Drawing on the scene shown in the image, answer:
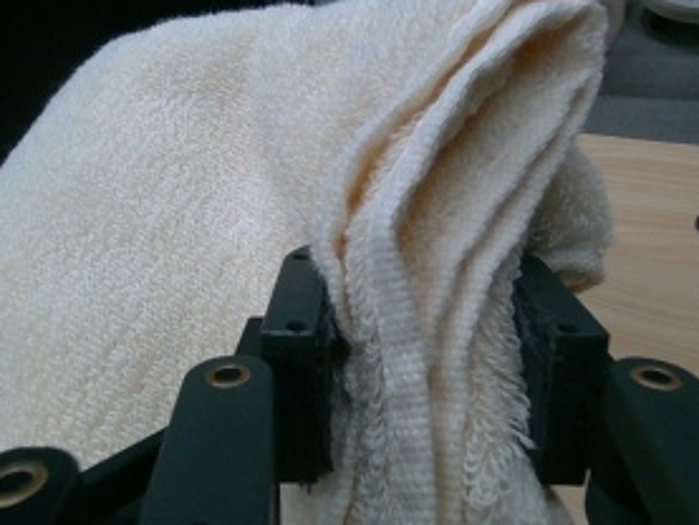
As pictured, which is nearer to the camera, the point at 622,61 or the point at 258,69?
the point at 258,69

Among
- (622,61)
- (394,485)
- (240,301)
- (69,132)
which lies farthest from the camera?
(622,61)

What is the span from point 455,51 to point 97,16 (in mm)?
1164

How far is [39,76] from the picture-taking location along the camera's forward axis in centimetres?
100.1

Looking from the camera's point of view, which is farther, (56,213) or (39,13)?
(39,13)

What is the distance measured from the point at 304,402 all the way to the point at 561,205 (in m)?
0.052

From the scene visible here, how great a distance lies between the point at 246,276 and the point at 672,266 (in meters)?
0.328

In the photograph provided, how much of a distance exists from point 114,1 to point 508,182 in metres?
1.190

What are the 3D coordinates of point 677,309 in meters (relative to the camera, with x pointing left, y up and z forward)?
(-0.191, -0.027, 0.315)

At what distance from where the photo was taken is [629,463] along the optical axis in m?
0.061

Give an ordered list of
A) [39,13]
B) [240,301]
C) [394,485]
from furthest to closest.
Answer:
[39,13] > [240,301] > [394,485]

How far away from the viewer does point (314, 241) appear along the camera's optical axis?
8.6 cm

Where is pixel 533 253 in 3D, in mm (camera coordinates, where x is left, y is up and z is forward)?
(-32, 2, 93)

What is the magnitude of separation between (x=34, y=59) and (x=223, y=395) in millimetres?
1143

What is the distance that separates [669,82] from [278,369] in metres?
1.705

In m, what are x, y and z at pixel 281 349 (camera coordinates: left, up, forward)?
(0.009, -0.011, 0.072)

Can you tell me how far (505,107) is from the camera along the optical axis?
3.21 inches

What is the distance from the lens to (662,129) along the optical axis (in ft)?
4.300

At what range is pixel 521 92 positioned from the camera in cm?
8.1

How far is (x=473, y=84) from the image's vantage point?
0.080 meters

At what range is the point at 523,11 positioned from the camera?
7.9 cm

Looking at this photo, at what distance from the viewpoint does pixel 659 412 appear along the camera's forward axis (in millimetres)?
61
